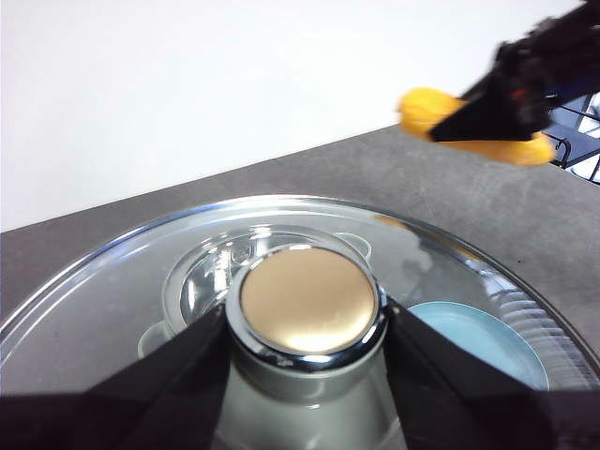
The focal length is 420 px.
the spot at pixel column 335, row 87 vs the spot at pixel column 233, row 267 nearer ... spot at pixel column 233, row 267
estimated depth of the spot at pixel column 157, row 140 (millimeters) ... 830
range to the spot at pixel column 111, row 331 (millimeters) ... 165
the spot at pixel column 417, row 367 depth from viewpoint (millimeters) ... 95
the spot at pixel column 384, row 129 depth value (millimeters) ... 1133
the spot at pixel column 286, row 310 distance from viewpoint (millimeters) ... 105
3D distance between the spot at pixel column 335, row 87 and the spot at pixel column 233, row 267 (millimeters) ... 880
